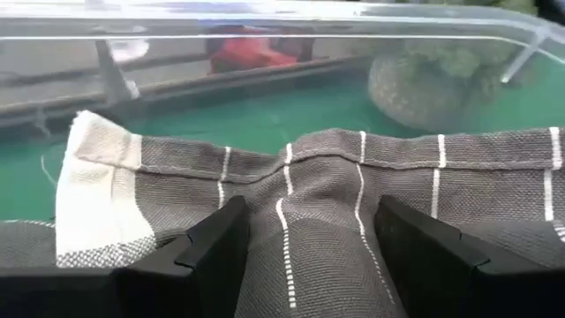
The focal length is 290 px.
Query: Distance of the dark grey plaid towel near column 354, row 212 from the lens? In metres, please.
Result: The depth is 0.110 metres.
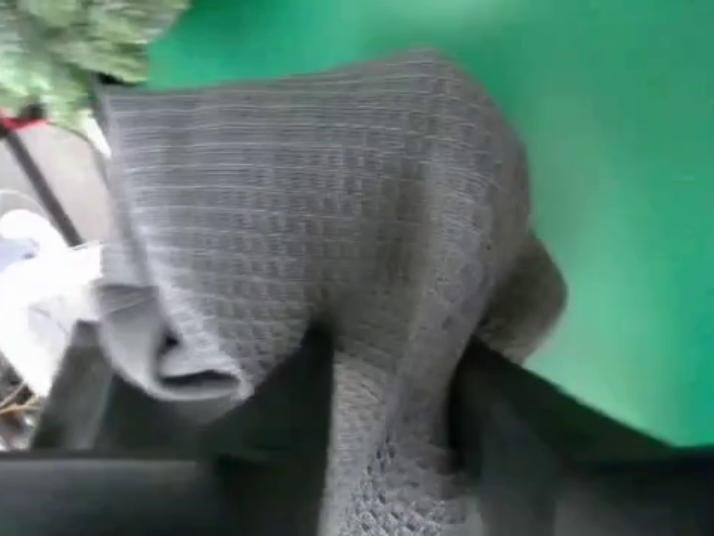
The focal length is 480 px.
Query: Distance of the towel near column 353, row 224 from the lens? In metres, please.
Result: The depth is 0.119 metres.
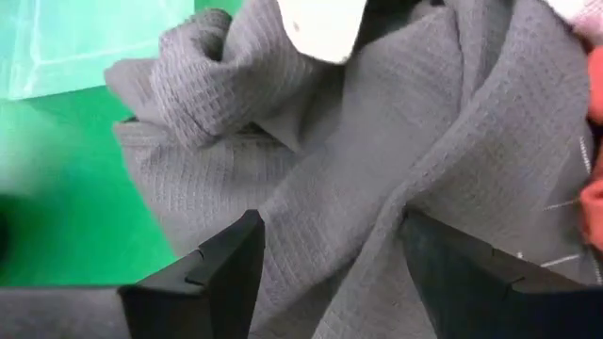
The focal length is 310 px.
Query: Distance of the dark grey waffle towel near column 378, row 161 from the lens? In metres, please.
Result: The depth is 0.118 metres.
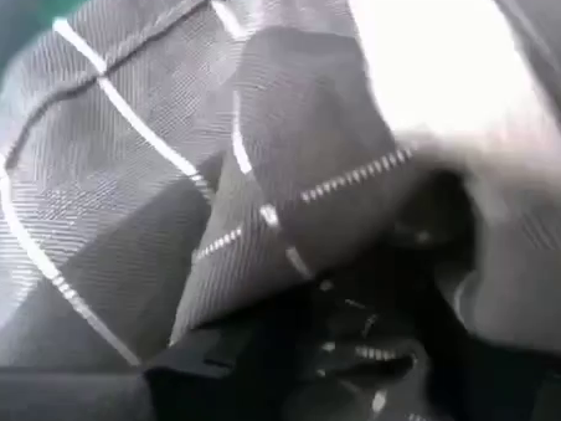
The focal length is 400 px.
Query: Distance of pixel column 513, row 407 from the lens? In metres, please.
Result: The depth is 0.060 metres.
